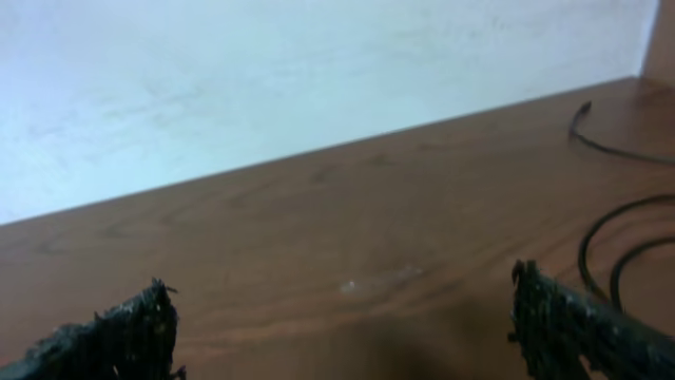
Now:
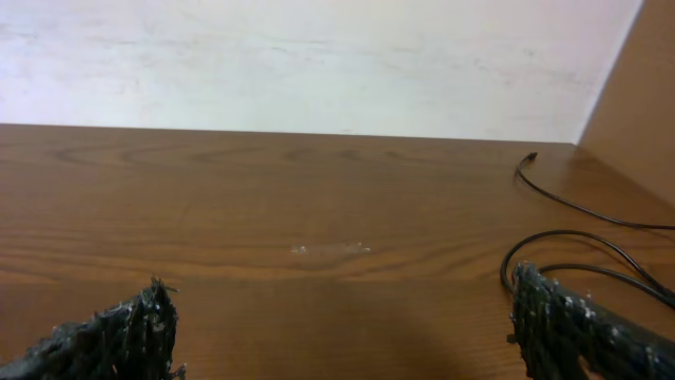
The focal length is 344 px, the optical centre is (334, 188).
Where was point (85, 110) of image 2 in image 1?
[119, 180]
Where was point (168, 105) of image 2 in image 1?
[190, 155]
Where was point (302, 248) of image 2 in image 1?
[350, 284]
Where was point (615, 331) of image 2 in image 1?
on the gripper
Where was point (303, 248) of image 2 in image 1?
[352, 284]
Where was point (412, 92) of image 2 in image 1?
[431, 74]
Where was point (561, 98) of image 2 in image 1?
[607, 30]
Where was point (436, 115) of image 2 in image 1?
[463, 91]
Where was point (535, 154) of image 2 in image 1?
[589, 104]
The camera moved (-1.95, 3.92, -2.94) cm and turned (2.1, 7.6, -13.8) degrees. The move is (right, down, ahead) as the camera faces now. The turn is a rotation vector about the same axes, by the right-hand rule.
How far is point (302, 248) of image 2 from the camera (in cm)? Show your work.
Match in image 1: (350, 284)
Lens distortion: small
Corrected for the turn = (350, 284) rotated by (-2.1, -7.6, 13.8) degrees = (279, 294)
Shift in y = 294 - 248 = 46 px
Pixels from centre = 294 - 188 = 106 px
Depth = (focal length * move down - pixels from centre * move ahead) / shift = (344 * 3.92 - 106 * (-2.94)) / 46 = (1348.48 - (-311.64)) / 46 = 1660.12 / 46 = 36.1 cm
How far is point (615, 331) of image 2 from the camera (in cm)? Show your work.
Match in image 1: it moves with the camera, so can't triangulate
Depth by eye: about 6.1 cm
